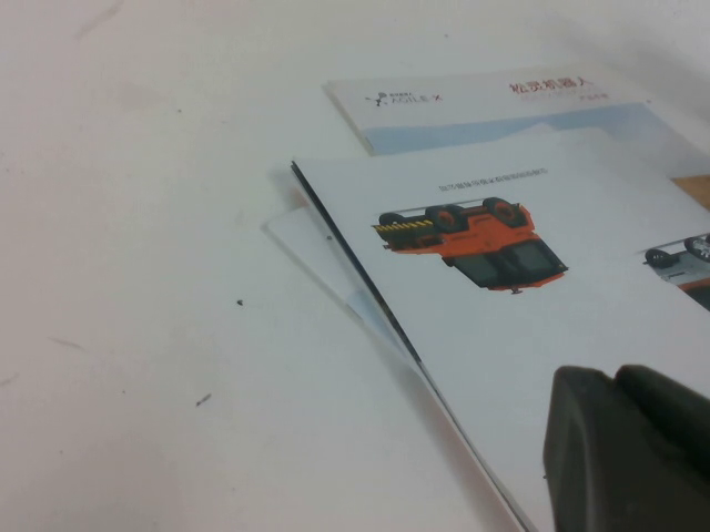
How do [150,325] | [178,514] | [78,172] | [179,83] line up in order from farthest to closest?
[179,83], [78,172], [150,325], [178,514]

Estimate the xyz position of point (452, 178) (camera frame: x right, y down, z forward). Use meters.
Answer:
(0.049, -0.049, 0.353)

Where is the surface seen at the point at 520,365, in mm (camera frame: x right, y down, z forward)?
(64, 37, 266)

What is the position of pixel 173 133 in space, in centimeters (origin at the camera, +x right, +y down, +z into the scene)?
(-9.3, -7.0, 34.2)

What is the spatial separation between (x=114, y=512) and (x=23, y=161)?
176 millimetres

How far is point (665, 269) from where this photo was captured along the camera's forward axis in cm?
32.1

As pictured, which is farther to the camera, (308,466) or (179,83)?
(179,83)

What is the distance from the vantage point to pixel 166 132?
13.45 inches

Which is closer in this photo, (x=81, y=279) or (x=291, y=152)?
(x=81, y=279)

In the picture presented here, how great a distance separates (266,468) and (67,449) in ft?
0.220

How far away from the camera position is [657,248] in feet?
1.084

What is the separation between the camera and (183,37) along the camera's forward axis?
0.407m

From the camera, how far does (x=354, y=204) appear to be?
319 millimetres

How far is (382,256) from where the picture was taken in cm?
29.8

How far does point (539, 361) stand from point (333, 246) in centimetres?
10.1

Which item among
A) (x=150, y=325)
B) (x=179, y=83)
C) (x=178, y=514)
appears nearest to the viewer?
(x=178, y=514)

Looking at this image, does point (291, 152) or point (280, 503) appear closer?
point (280, 503)

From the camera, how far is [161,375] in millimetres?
249

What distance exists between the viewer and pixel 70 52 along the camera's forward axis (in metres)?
0.373

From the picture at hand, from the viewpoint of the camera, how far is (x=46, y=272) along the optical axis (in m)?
0.272

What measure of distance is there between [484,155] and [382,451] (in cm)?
19.4

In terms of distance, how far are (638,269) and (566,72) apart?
0.644ft

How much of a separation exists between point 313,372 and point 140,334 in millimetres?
68
